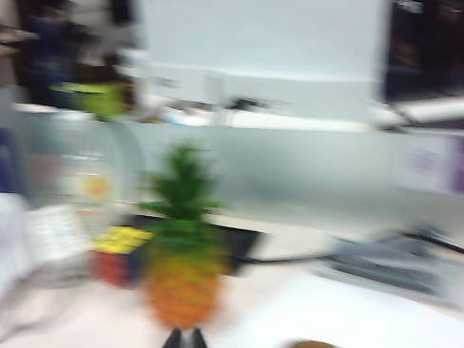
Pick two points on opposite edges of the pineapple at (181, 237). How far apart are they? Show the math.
Physical size: about 20.9 cm
Edges: (175, 147), (187, 327)
Size in pixels = sqrt((187 - 175)^2 + (327 - 147)^2) = 180 px
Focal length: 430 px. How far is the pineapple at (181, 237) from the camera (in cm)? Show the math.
Distance from the camera = focal length * physical size / size in pixels = 430 * 20.9 / 180 = 49.9 cm
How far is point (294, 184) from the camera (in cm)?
67.7
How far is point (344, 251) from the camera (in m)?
0.571
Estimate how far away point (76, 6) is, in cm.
359.2
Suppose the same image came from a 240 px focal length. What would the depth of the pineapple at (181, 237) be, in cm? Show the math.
Distance from the camera = focal length * physical size / size in pixels = 240 * 20.9 / 180 = 27.9 cm
